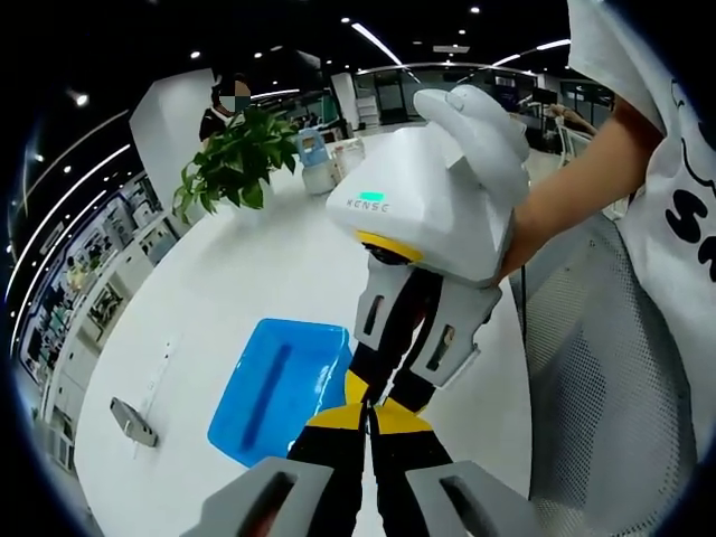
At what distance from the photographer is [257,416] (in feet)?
0.76

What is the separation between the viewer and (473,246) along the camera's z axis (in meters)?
0.08

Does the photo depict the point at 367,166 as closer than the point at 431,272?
Yes

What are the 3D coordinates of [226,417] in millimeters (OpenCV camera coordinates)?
(-159, 146, 198)

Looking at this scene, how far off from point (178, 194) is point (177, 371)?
47.9 cm

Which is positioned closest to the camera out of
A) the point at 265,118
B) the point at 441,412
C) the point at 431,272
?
the point at 431,272

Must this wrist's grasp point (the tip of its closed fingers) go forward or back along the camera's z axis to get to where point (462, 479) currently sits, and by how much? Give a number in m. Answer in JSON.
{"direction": "back", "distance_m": 0.072}

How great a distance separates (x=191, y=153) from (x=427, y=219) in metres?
3.46

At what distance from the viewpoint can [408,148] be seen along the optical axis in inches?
2.93

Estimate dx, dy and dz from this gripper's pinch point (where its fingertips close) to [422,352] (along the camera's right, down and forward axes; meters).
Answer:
(0.027, -0.020, 0.016)

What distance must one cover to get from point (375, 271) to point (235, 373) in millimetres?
204

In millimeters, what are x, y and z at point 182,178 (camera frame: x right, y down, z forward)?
(-540, -315, 468)

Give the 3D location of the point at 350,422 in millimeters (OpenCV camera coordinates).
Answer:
(-8, 57, 88)

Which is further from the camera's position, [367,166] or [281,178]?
[281,178]

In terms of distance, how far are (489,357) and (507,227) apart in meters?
0.20

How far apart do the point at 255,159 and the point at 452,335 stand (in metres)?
0.60

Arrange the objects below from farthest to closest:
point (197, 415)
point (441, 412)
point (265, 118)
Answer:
point (265, 118) → point (197, 415) → point (441, 412)

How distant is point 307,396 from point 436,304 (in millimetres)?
199

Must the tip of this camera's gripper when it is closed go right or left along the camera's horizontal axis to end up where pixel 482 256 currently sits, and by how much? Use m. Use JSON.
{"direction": "right", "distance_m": 0.040}

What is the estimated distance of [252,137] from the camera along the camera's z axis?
45.1 cm

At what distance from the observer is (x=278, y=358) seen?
28.6 cm

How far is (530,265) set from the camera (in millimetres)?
281

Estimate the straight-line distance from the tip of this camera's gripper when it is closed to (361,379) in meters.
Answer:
0.04

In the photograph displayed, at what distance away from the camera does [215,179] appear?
1.491 feet

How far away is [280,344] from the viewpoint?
29.2 centimetres

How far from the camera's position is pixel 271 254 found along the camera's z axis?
0.49 metres

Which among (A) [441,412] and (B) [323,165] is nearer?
(A) [441,412]
